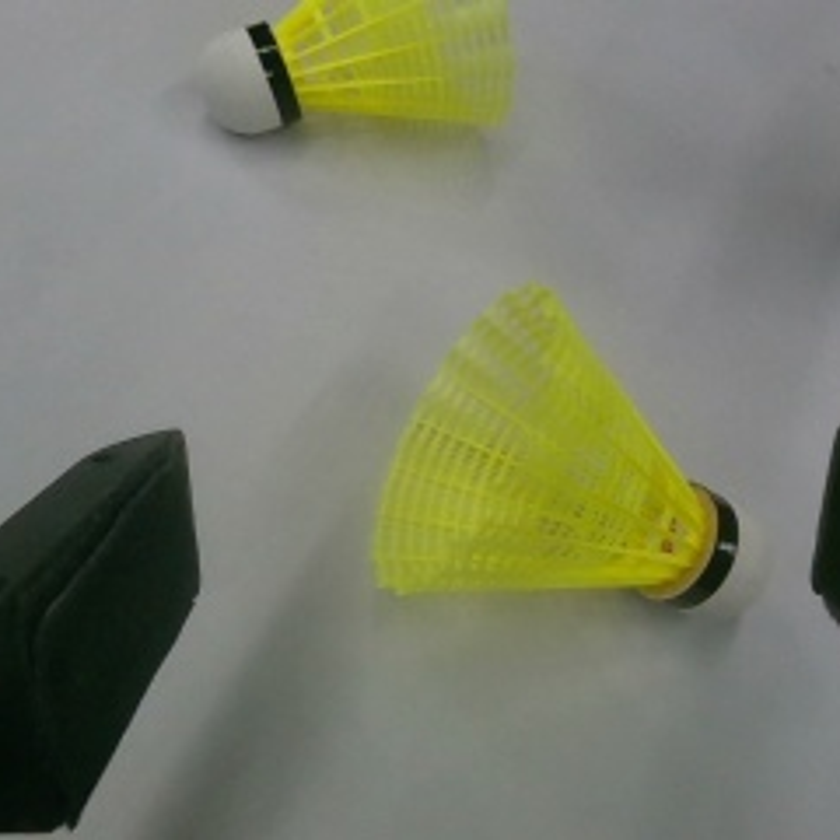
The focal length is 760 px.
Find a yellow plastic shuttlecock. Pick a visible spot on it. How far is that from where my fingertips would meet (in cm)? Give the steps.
Where the fingertips would meet: at (496, 470), depth ≈ 11.4 cm
Yellow plastic shuttlecock: at (407, 61), depth ≈ 20.5 cm
Ahead = object depth − fingertip depth = 20.5 − 11.4 = 9.1 cm
Right of the fingertips ≈ -1.6 cm
Down from the fingertips ≈ -10.4 cm
Straight-line distance = √(ahead² + right² + down²) = √(9.1² + (-1.6)² + (-10.4)²) = 13.9 cm
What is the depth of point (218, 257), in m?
0.195
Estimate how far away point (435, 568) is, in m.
0.154
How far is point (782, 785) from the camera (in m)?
0.160
